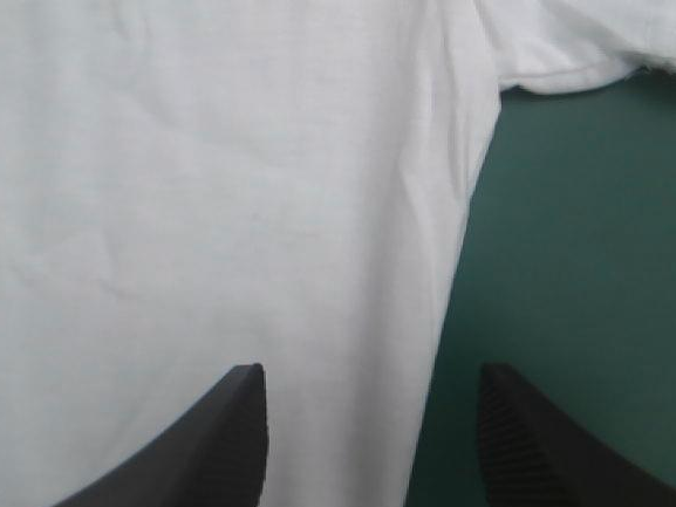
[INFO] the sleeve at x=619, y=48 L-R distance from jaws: Right: 8 centimetres
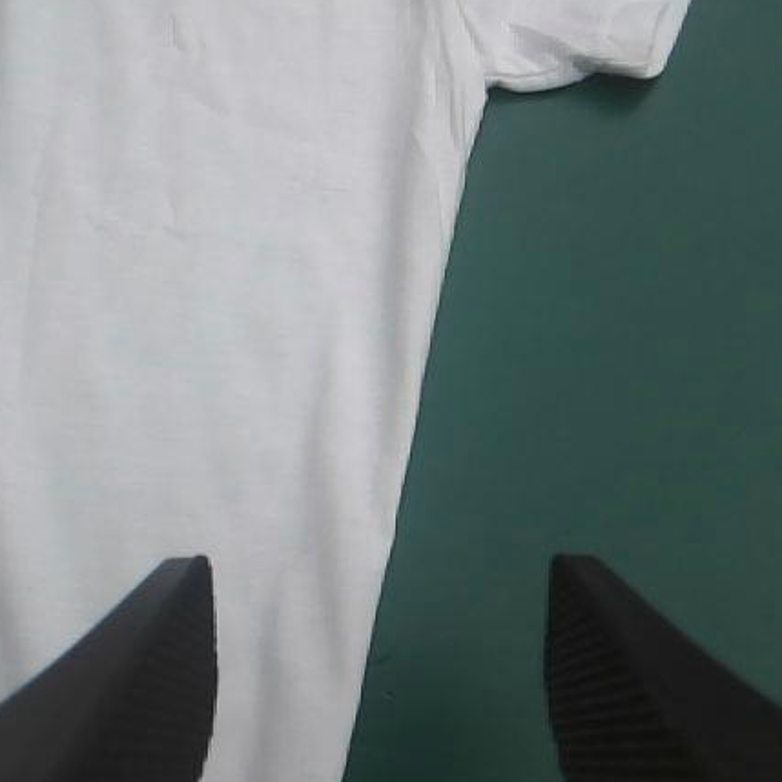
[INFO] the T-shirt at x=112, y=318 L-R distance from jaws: Left: 9 centimetres
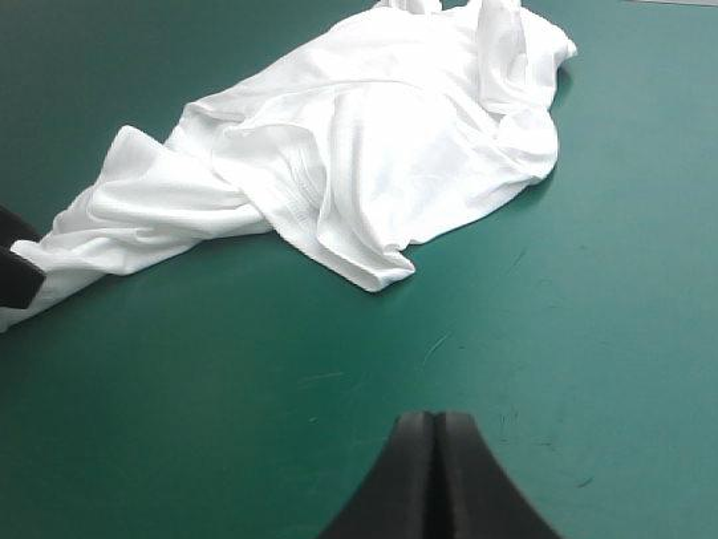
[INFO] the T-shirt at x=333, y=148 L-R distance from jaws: Left: 6 centimetres
